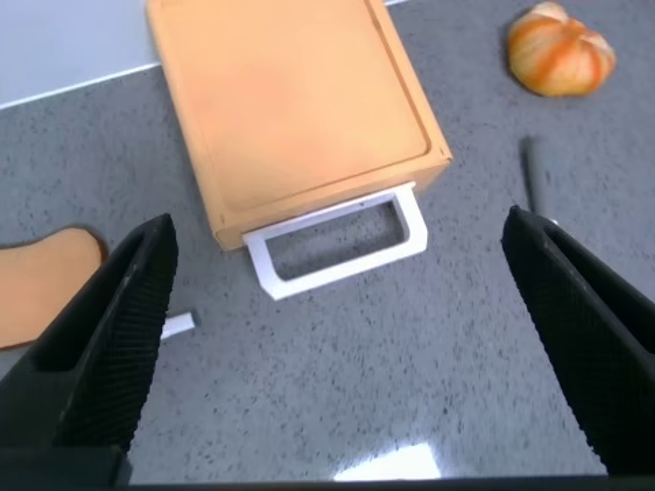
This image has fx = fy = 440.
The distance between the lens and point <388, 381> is 38 centimeters.
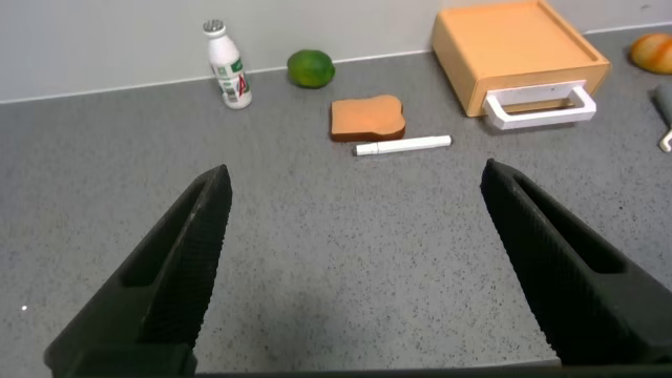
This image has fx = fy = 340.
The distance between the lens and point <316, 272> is 41 centimeters.
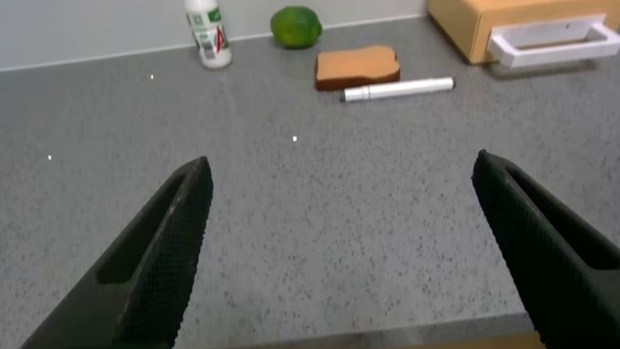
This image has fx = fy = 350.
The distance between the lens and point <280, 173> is 38 centimeters.
